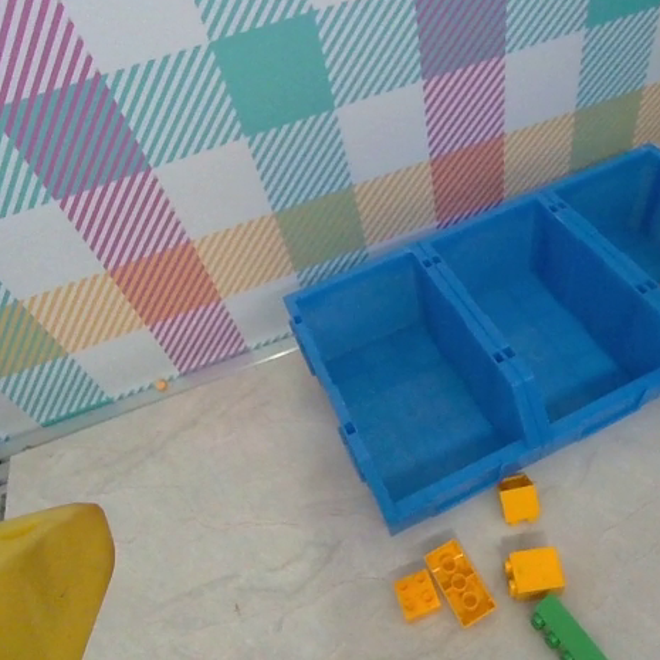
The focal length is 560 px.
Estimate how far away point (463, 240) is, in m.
0.601
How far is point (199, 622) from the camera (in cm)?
48.8
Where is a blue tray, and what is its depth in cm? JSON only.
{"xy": [409, 334], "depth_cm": 65.1}
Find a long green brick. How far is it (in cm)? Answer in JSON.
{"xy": [567, 638], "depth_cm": 41.6}
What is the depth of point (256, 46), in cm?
45.5
